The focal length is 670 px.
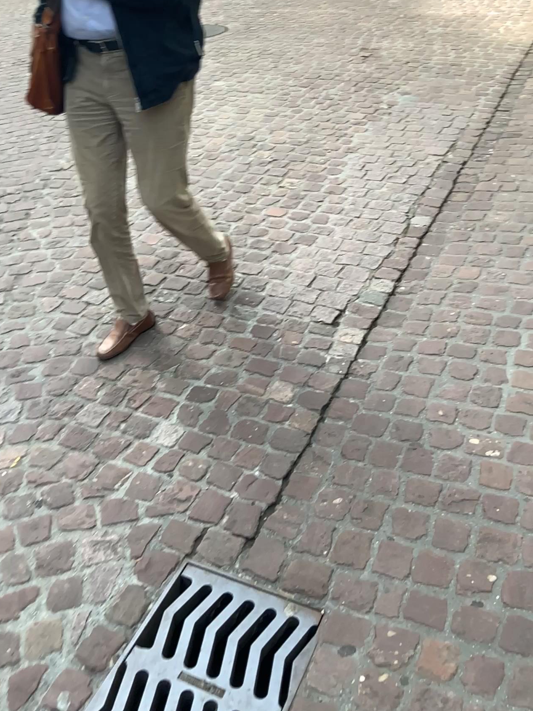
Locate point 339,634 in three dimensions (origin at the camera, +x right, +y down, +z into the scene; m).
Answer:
(0.16, 0.61, 1.50)

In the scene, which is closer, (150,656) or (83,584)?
(150,656)

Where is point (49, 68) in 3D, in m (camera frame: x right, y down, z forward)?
(-0.67, -0.89, 2.04)

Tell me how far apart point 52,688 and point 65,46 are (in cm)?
175

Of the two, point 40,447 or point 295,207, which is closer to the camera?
point 40,447

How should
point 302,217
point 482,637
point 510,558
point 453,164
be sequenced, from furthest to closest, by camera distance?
1. point 453,164
2. point 302,217
3. point 510,558
4. point 482,637

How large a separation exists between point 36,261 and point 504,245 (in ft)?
6.59

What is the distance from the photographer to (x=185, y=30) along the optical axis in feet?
6.24

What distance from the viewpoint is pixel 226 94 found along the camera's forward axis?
4.75 meters

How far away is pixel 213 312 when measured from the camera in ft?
8.28

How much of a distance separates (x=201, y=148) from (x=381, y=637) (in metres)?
3.12

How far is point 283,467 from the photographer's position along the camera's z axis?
1911 mm

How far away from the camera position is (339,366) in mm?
2247

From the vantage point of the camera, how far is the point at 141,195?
219cm

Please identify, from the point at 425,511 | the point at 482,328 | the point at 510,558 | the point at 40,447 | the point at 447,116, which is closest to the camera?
the point at 510,558

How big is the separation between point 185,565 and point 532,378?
3.83 feet

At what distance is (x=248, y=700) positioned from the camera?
4.59ft

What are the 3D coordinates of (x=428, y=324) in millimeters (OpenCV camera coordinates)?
(574, -109, 2380)

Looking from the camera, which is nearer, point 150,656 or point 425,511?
point 150,656

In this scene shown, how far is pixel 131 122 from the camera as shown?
80.3 inches

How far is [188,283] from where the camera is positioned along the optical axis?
106 inches

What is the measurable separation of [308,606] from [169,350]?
1084mm

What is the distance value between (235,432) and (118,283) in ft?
2.37
